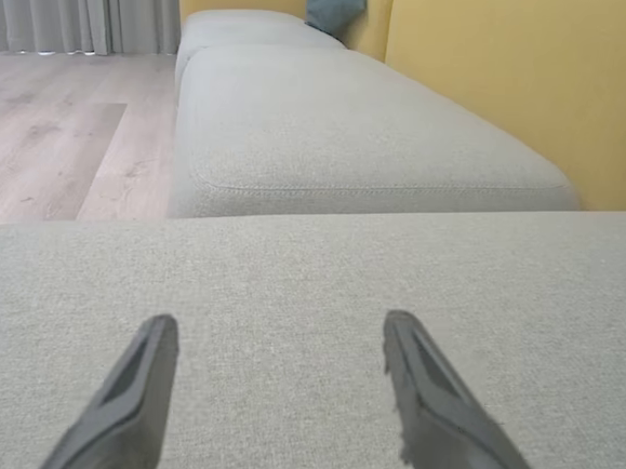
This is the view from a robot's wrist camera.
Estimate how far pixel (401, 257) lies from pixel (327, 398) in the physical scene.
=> 17.0 cm.
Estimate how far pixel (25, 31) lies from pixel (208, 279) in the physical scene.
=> 369.1 cm.
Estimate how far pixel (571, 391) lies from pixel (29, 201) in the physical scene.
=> 139.2 cm.
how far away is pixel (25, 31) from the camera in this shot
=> 333.7 cm.
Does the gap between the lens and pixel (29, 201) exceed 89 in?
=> Nope.
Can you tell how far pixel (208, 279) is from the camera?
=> 37.1 cm.
